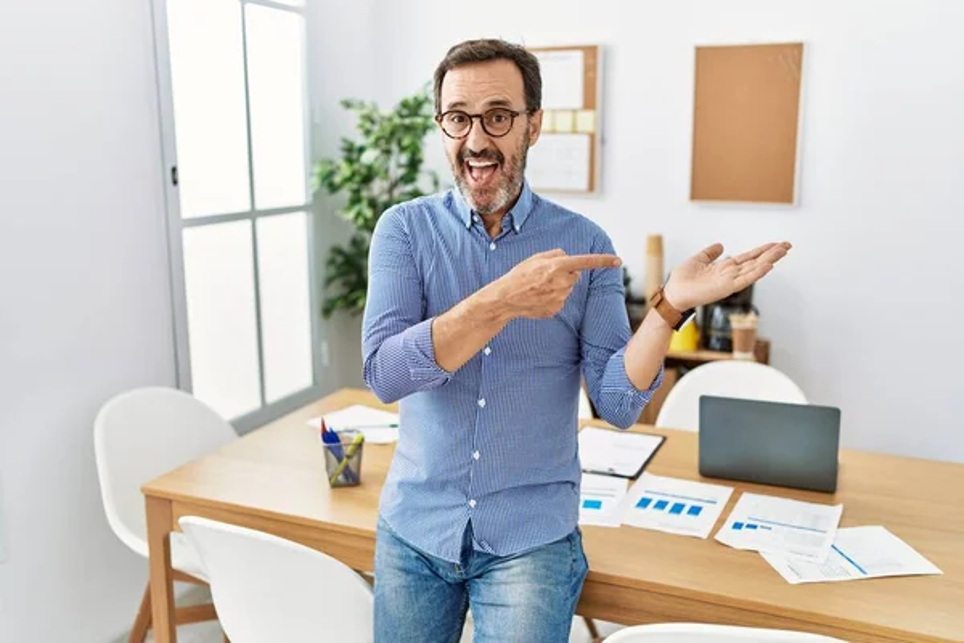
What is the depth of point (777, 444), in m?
2.00
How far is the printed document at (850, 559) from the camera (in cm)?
167.1
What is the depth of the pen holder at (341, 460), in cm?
205.7
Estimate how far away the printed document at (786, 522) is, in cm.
181.3
